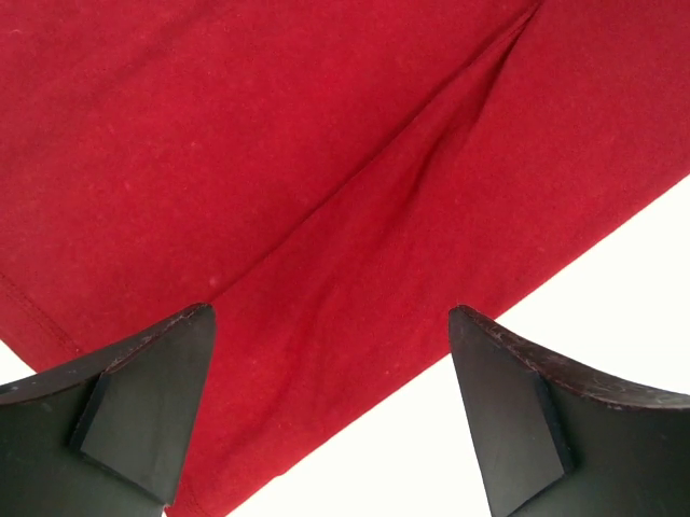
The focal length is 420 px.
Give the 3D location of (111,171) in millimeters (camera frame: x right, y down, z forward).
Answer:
(-127, -50, 224)

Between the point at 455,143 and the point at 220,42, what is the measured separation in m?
0.13

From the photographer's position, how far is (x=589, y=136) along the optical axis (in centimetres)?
22.0

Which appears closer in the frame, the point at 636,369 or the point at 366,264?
the point at 366,264

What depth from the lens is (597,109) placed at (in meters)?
0.22

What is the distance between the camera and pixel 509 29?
0.20 metres

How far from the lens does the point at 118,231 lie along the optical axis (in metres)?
0.23

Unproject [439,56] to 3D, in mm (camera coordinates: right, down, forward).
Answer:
(46, -105, 210)

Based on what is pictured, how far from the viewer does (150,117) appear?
0.712 feet

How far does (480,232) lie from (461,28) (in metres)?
0.10

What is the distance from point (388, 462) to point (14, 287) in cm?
25.2

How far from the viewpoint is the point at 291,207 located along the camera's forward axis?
0.755 ft

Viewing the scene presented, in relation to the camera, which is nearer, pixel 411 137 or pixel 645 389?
pixel 645 389

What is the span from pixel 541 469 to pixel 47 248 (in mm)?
262

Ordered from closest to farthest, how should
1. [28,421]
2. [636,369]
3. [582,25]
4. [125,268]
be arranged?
[28,421] < [582,25] < [125,268] < [636,369]

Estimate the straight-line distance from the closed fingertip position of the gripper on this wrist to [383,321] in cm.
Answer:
10.2

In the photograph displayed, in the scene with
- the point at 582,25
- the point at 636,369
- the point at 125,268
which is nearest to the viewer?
the point at 582,25

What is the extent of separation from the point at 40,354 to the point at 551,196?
311 millimetres

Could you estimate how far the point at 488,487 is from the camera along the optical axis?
0.11 metres

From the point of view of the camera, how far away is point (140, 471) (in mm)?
97

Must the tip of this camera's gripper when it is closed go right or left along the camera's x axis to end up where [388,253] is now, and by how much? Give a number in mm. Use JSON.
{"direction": "right", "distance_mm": 28}

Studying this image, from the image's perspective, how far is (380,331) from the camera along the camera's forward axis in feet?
0.81

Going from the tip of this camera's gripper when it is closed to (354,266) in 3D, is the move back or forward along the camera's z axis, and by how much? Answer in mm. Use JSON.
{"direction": "forward", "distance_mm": 88}

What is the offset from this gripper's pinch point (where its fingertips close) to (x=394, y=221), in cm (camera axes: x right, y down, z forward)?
(3.1, -4.0, 8.1)

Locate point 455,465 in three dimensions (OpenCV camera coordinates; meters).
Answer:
(0.072, 0.134, 0.279)

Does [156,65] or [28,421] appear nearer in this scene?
[28,421]

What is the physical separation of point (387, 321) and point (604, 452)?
7.37 inches
